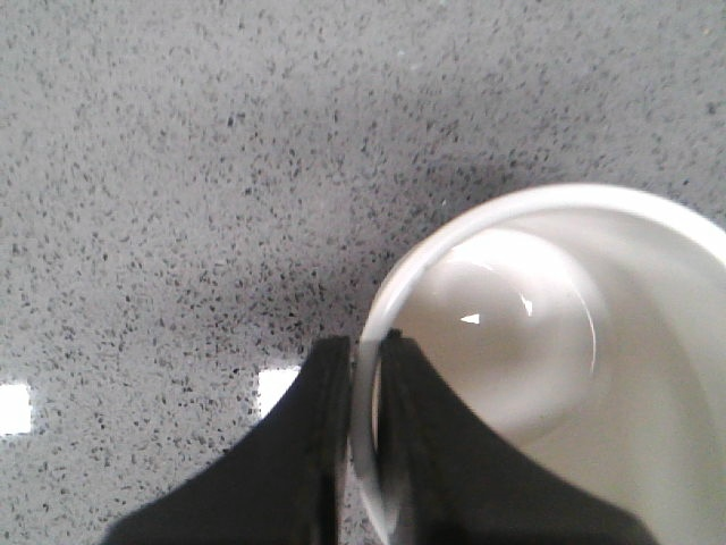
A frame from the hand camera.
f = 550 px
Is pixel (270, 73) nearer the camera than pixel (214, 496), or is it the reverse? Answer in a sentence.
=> Looking at pixel (270, 73) and pixel (214, 496), what sits nearer the lens is pixel (214, 496).
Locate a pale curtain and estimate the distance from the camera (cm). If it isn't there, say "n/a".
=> n/a
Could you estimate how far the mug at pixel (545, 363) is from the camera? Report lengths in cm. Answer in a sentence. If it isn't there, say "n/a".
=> Relative to the camera, the mug at pixel (545, 363) sits at a depth of 18.9 cm.
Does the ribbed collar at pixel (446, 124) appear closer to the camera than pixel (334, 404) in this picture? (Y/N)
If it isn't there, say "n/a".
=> n/a
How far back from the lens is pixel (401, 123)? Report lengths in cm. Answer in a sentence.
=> Looking through the camera, pixel (401, 123) is about 21.8 cm away.
